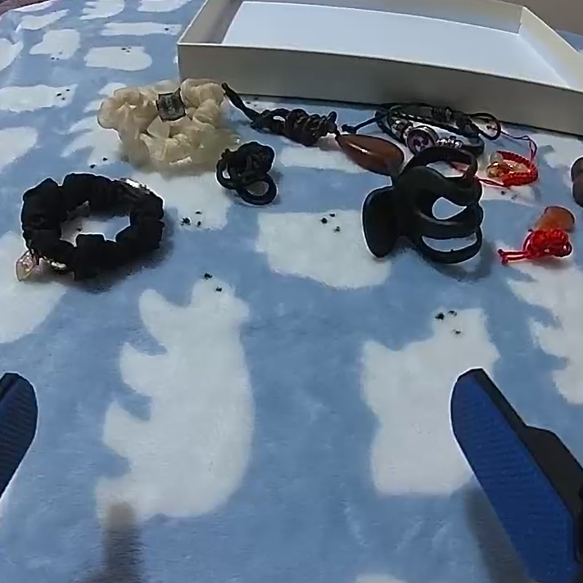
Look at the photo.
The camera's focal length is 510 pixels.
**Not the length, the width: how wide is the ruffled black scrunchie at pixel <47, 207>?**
2.4 in

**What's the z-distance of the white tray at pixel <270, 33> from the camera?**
16.5 in

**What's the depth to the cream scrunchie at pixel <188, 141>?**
10.0 in

